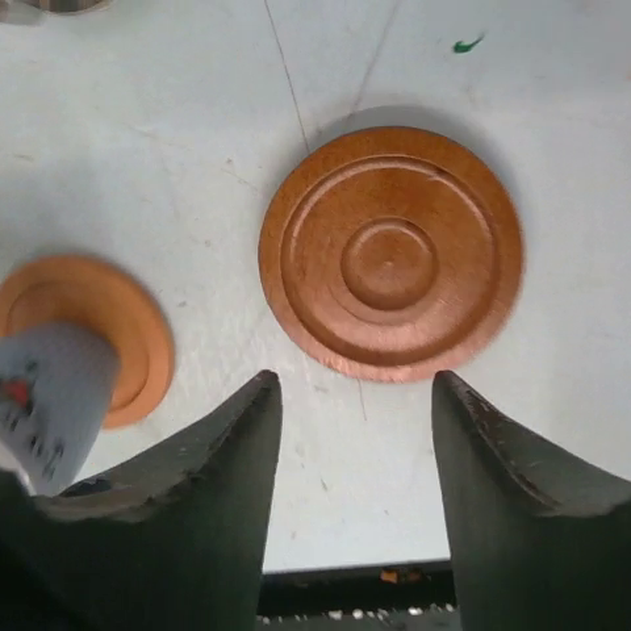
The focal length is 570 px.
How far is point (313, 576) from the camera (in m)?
0.323
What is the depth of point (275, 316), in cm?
25.1
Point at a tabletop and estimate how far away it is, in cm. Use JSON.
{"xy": [610, 171], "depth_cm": 22.3}
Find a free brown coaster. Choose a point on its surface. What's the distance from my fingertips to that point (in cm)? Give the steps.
Where the fingertips would meet: pixel (354, 384), depth ≈ 14.9 cm
Free brown coaster: pixel (391, 253), depth ≈ 23.6 cm
Forward = object depth - fingertip depth = 23.6 - 14.9 = 8.7 cm
Right of the fingertips ≈ 1.5 cm
Down from the fingertips ≈ -4.4 cm
Straight-line distance = √(forward² + right² + down²) = √(8.7² + 1.5² + (-4.4)²) = 9.9 cm
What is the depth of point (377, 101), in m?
0.220
